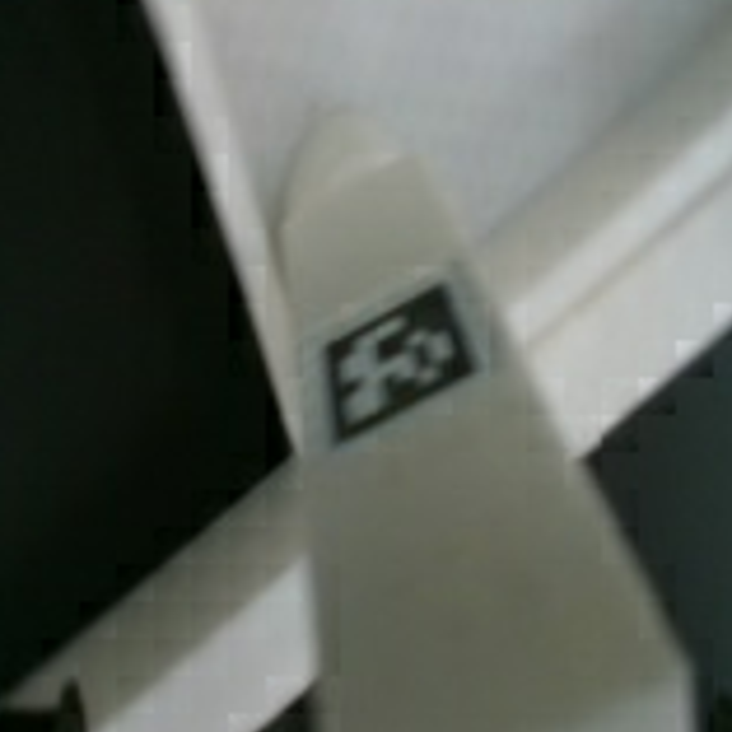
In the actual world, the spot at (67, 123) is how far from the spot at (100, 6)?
1.7 cm

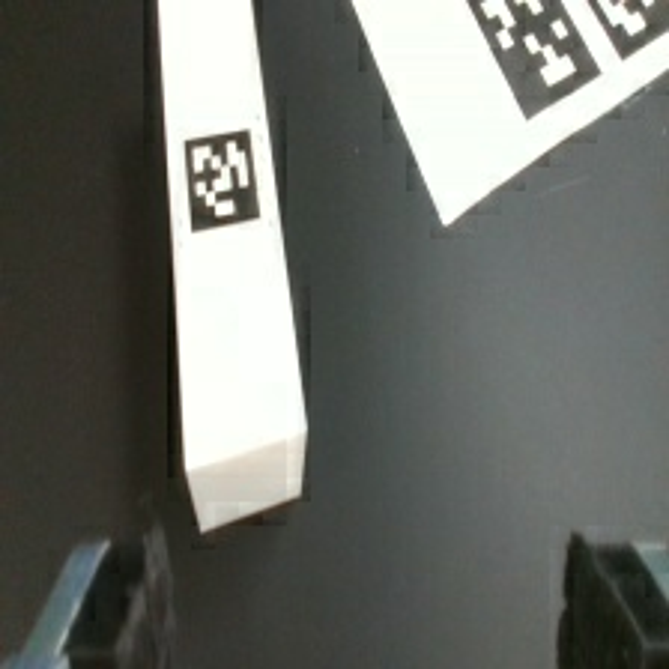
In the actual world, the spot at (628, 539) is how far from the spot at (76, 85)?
22.1 cm

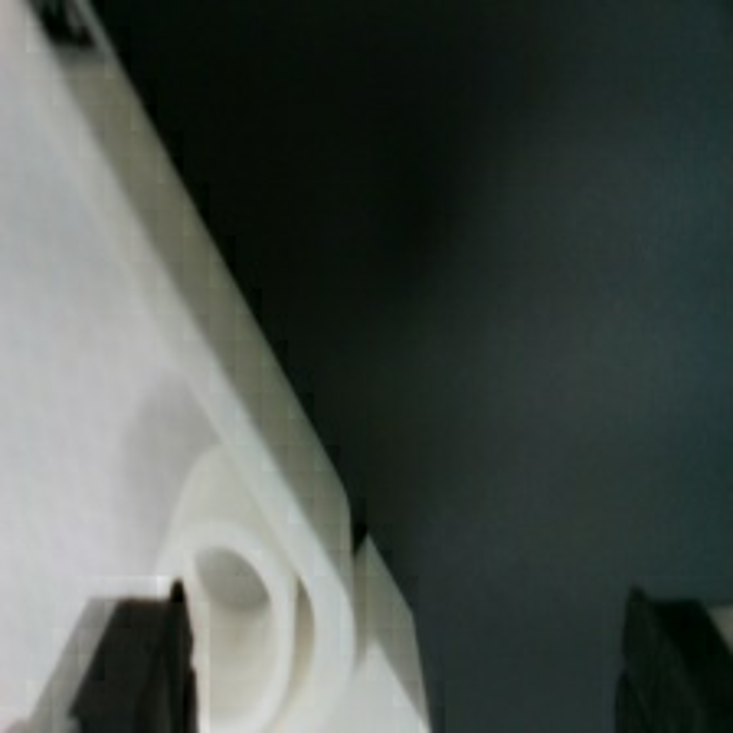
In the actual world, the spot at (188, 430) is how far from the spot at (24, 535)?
4.8 cm

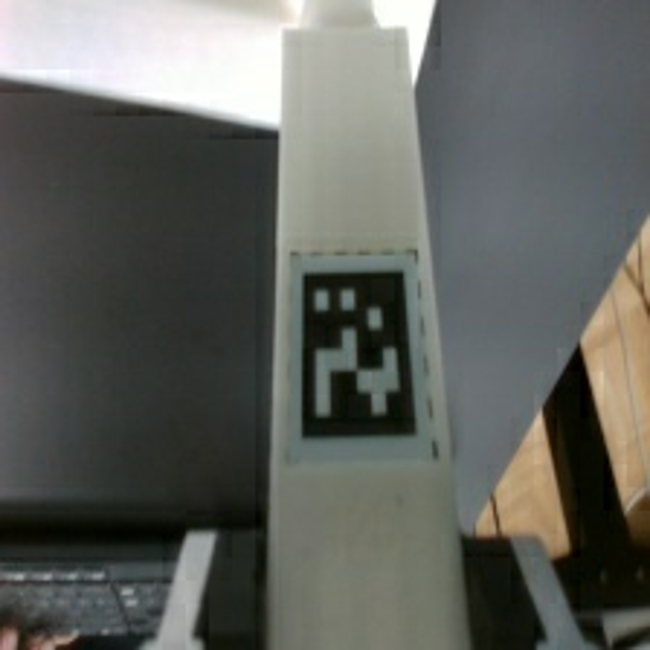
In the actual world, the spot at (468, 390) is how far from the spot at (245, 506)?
20.3 cm

